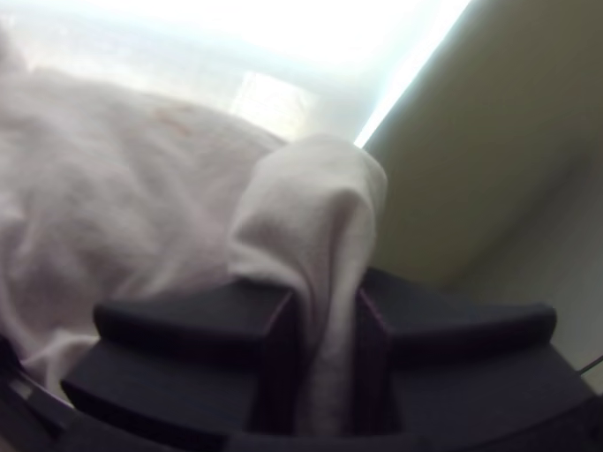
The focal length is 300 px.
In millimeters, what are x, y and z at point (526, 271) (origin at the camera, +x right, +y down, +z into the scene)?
(896, 218, 973)

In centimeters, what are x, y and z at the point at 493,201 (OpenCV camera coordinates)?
(59.4, -6.0, 81.0)

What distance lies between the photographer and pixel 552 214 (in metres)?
0.875

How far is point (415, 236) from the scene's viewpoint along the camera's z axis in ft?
2.811

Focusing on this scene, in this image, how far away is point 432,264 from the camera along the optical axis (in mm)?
1065

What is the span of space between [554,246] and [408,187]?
76.4cm

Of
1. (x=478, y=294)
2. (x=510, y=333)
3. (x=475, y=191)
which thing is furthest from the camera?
(x=478, y=294)

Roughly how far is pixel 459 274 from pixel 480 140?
84.4 cm

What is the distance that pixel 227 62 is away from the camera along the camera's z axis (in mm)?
361

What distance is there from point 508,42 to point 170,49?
571mm

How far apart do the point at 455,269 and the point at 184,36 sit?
1.265m

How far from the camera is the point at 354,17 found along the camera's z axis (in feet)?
1.118

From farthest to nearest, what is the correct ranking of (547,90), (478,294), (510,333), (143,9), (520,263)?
(478,294), (520,263), (547,90), (143,9), (510,333)

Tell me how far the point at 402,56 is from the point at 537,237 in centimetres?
99.1

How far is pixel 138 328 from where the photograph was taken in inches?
1.62

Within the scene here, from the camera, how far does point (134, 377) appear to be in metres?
0.036

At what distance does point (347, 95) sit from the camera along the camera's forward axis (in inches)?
17.61

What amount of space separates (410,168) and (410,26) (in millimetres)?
325

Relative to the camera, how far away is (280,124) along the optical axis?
465 mm

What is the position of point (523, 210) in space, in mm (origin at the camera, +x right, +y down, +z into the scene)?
(834, -31, 923)

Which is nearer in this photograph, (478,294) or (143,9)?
(143,9)

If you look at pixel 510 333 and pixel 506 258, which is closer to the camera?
pixel 510 333
